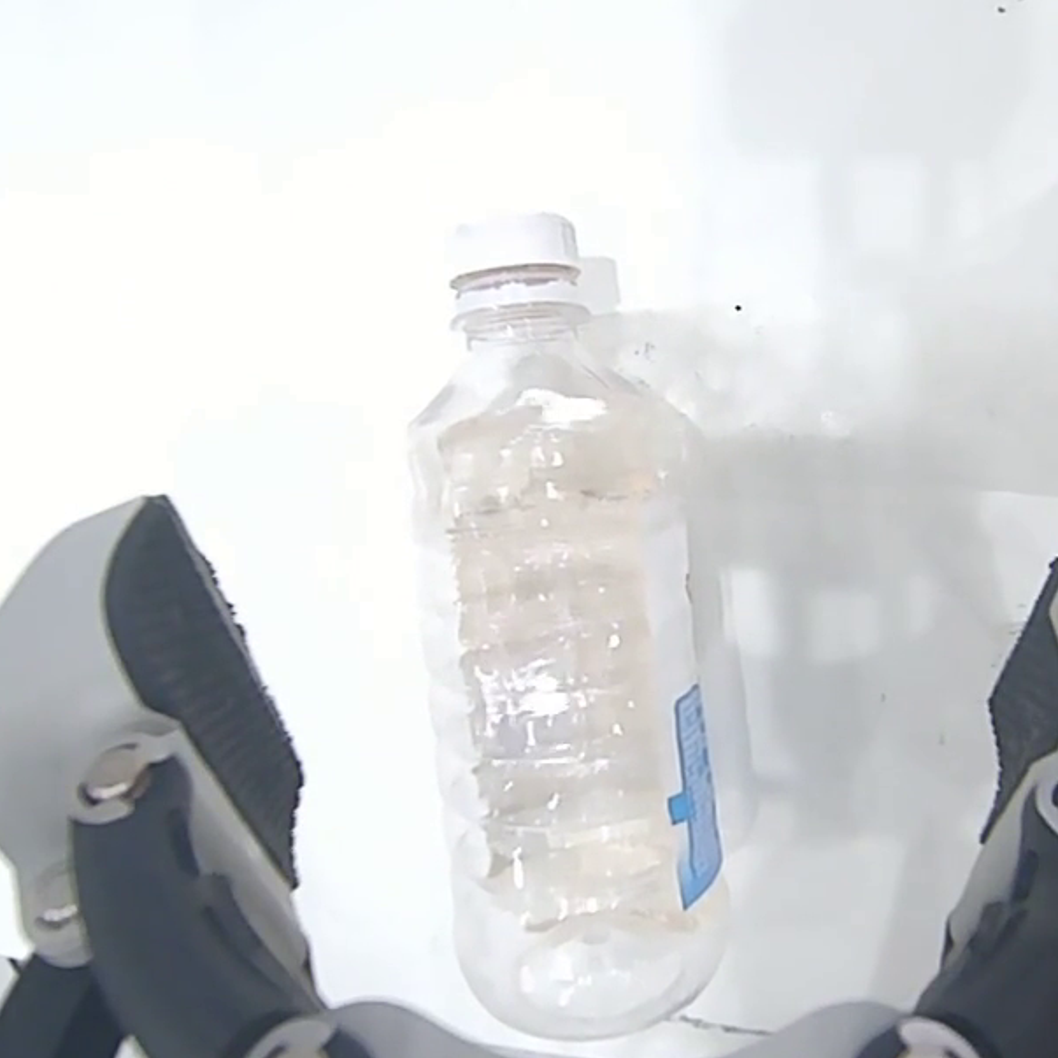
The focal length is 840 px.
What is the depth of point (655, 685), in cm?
17.8
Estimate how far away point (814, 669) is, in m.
0.229
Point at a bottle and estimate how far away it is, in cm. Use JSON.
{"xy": [550, 469], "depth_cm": 17.3}
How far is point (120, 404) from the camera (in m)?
0.240
